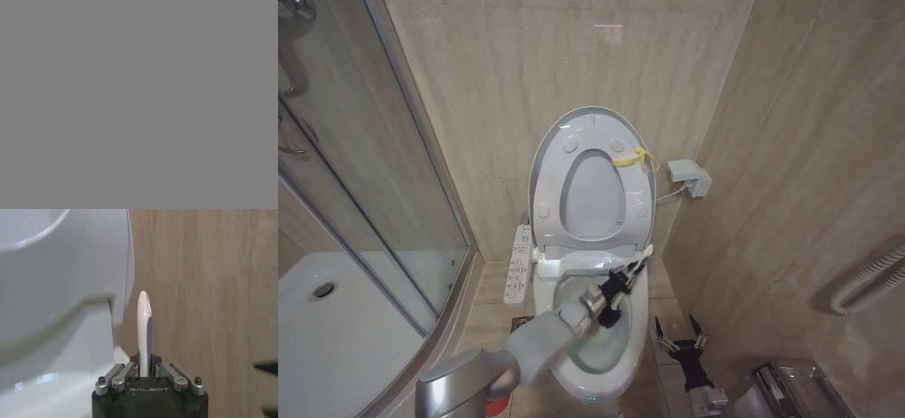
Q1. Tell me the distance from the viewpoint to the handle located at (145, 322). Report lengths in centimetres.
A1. The camera is 17.3 cm from the handle located at (145, 322).

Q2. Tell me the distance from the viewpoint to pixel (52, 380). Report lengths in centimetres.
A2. The camera is 19.1 cm from pixel (52, 380).

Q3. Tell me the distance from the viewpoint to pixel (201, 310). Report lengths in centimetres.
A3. The camera is 46.7 cm from pixel (201, 310).

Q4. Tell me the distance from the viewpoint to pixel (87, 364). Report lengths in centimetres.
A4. The camera is 22.9 cm from pixel (87, 364).

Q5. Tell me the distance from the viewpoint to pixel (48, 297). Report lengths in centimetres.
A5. The camera is 16.7 cm from pixel (48, 297).

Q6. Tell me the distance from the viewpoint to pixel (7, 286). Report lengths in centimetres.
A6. The camera is 13.7 cm from pixel (7, 286).

